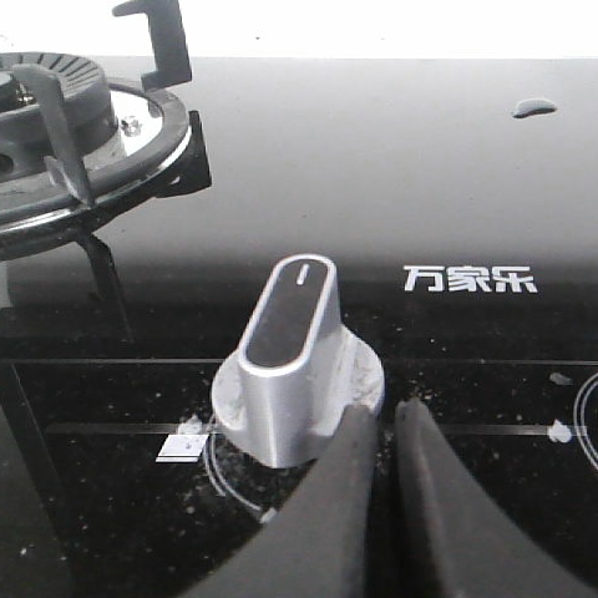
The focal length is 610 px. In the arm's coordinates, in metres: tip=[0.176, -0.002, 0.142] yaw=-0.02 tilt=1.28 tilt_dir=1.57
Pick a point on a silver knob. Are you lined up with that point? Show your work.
Silver knob: pixel (295, 355)
Going straight down, the gripper lands at: (386, 544)
Offset right in the image ≈ -0.018 m
Offset up in the image ≈ 0.019 m
Image right, in the arm's axes = (cos(yaw), sin(yaw)) = (cos(-0.02), sin(-0.02)) = (1.000, -0.020)
Image up, in the arm's axes = (-sin(yaw), cos(yaw)) = (0.020, 1.000)
Move = offset right * image right + offset up * image up = -0.018 * (1.000, -0.020) + 0.019 * (0.020, 1.000) = (-0.018, 0.019) m
Goal = tip + move = (0.176, -0.002) + (-0.018, 0.019) = (0.158, 0.017) m
Distance to move = sqrt((-0.018)^2 + 0.019^2) = 0.026 m
Lined up (within 0.02 m)? 0.026 >= 0.02, so no
